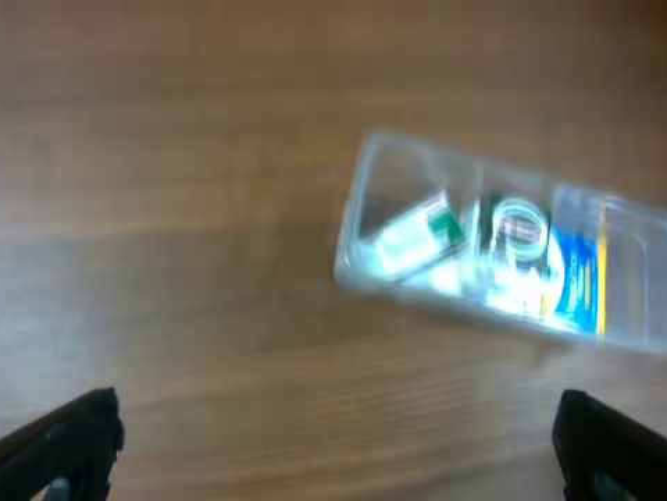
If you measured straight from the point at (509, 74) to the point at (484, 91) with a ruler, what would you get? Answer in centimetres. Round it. roughly 5 centimetres
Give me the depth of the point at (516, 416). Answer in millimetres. roughly 438 millimetres
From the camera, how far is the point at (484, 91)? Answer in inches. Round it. roughly 21 inches
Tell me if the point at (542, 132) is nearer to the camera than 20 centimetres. no
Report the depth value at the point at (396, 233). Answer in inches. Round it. roughly 17 inches
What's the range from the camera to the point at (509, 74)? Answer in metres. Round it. roughly 0.56 metres
